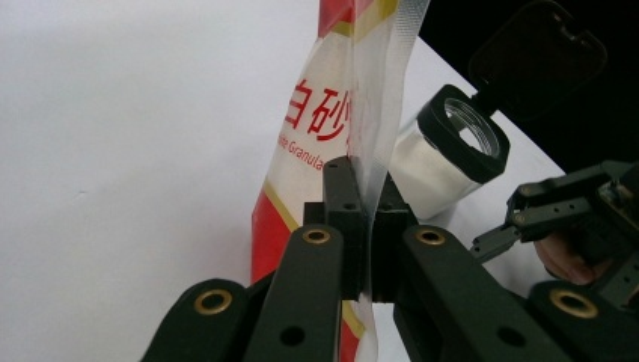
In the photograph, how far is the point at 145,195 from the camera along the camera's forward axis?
0.19m

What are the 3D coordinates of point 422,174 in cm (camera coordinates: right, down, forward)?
(8.1, -0.5, 25.2)

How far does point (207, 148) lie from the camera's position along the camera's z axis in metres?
0.22

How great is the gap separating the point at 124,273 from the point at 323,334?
149 millimetres

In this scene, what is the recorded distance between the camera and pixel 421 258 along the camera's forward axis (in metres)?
0.07

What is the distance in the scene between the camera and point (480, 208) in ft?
1.13

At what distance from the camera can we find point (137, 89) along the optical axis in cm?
22.1

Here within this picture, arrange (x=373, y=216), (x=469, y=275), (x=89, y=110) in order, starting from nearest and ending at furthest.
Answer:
(x=469, y=275) < (x=373, y=216) < (x=89, y=110)

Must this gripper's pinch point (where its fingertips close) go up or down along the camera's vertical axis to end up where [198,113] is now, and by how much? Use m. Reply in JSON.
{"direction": "up", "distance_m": 0.054}

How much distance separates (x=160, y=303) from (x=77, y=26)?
0.20 m

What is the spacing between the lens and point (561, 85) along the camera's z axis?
24.4 centimetres

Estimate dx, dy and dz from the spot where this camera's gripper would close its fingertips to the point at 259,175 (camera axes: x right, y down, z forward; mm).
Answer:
(-52, -10, 119)

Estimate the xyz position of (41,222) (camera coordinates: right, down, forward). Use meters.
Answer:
(-0.133, 0.020, 0.155)

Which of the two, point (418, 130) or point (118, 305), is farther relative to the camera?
point (418, 130)

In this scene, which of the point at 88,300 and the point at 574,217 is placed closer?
the point at 88,300

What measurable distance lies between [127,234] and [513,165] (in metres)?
0.45

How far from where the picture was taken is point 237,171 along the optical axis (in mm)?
224

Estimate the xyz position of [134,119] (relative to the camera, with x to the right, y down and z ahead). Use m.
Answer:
(-0.117, -0.039, 0.208)

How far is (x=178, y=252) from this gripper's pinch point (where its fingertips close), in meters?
0.11

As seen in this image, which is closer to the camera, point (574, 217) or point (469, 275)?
point (469, 275)

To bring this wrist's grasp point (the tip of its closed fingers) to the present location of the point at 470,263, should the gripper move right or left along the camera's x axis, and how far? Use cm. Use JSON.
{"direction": "right", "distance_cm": 2.0}

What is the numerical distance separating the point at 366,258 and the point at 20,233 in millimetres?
163

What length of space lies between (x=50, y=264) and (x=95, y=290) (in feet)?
0.07

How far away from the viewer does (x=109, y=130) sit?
19.6 centimetres

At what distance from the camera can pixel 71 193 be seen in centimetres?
16.8

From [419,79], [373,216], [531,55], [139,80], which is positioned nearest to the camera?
[373,216]

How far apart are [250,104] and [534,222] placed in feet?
0.72
